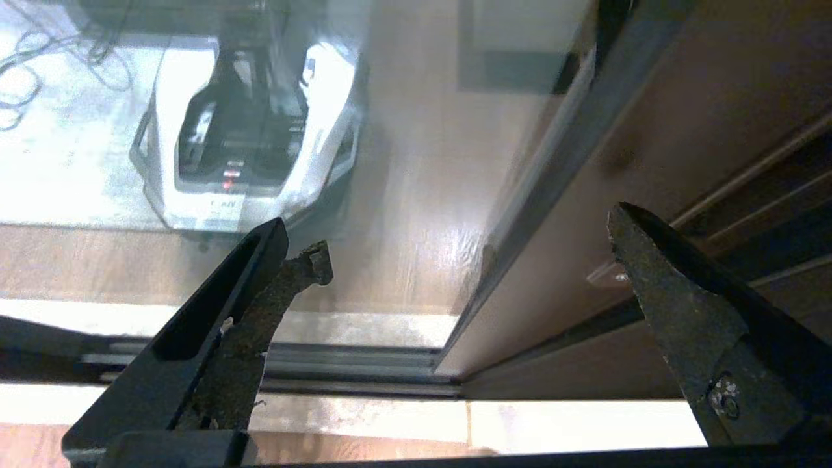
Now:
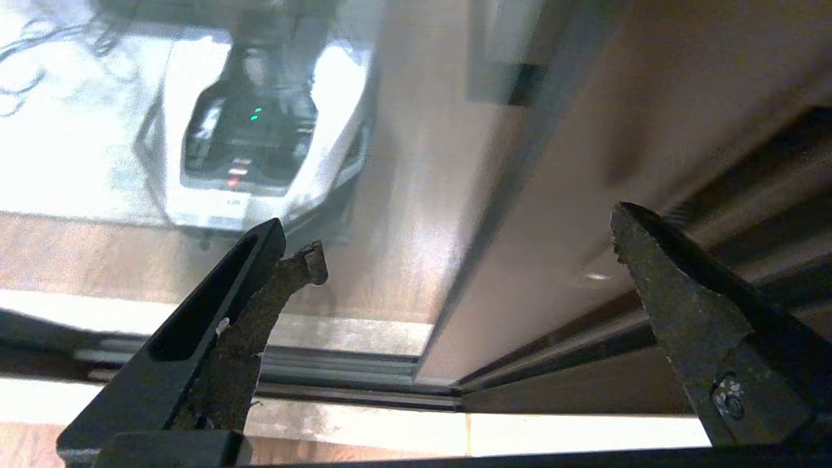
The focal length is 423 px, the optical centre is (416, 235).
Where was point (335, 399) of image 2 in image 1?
[338, 392]
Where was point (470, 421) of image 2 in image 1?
[471, 409]
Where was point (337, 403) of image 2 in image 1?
[340, 395]
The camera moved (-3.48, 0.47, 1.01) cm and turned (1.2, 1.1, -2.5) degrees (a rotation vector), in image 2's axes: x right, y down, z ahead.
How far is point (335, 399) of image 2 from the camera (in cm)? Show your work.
Match in image 1: (338, 392)
Lens distortion: small
With the camera's turn undone = (338, 392) rotated by (-1.2, -1.1, 2.5) degrees = (322, 399)
Parallax in x = 322 - 335 = -13 px
Pixels from centre = 322 - 416 = -94 px
Depth = (focal length * move right - pixels from centre * move ahead) / parallax = (423 * (-3.48) - (-94) * 1.01) / (-13) = (-1472.04 - (-94.94)) / (-13) = -1377.1 / (-13) = 105.9 cm
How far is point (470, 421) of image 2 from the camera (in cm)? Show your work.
Match in image 1: (471, 409)
Lens distortion: small
With the camera's turn undone = (471, 409) rotated by (-1.2, -1.1, 2.5) degrees = (455, 421)
Parallax in x = 455 - 470 = -15 px
Pixels from centre = 455 - 416 = 39 px
Depth = (focal length * move right - pixels from centre * move ahead) / parallax = (423 * (-3.48) - 39 * 1.01) / (-15) = (-1472.04 - 39.39) / (-15) = -1511.43 / (-15) = 100.8 cm
